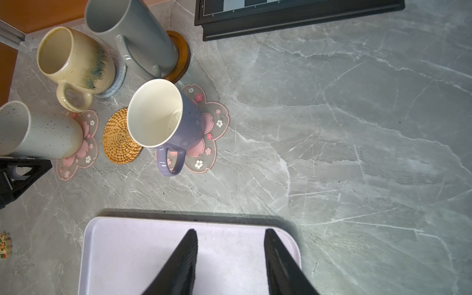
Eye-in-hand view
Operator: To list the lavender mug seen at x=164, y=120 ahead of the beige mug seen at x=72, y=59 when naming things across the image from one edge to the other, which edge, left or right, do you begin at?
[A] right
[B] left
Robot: A
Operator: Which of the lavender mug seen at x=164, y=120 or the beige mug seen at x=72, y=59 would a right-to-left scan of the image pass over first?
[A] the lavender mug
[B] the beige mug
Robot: A
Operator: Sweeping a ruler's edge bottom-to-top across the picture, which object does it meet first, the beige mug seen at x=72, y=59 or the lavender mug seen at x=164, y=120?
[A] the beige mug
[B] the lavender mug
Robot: B
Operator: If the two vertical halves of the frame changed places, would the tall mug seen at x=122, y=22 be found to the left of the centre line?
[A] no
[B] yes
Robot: A
